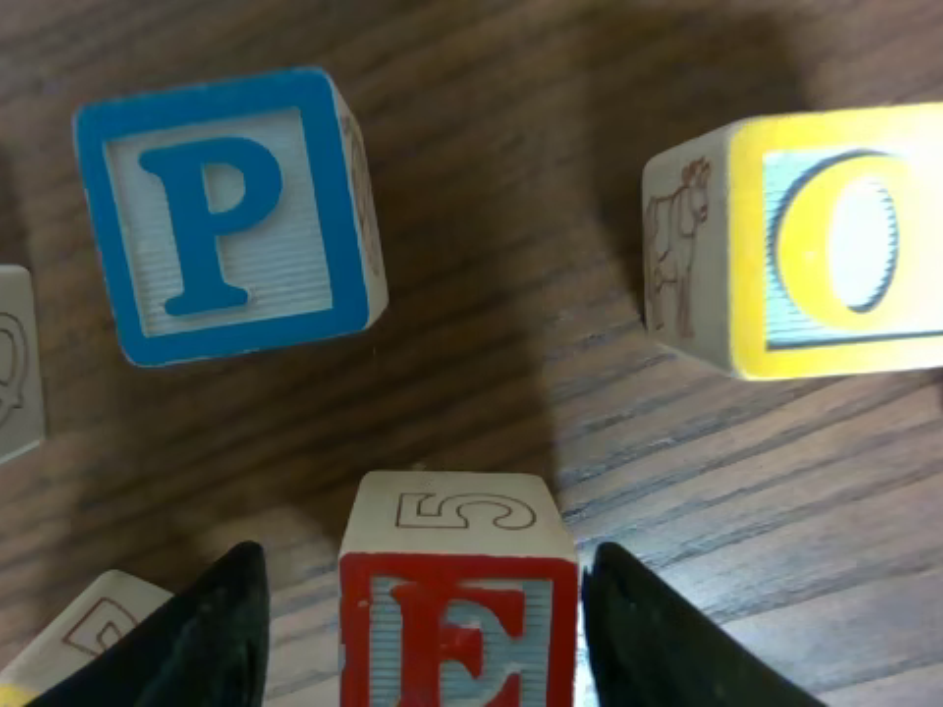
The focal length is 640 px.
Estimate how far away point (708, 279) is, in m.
0.078
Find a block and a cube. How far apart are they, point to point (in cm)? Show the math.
Block: pixel (222, 163), depth ≈ 7.1 cm
Cube: pixel (820, 213), depth ≈ 7.1 cm
Offset in the image plane ≈ 6.7 cm
Depth offset = 7.1 − 7.1 = 0.0 cm
Distance = √(offset in the image plane² + depth offset²) = √(6.7² + 0.0²) = 6.7 cm
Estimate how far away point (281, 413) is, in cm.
10.6
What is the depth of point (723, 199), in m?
0.072
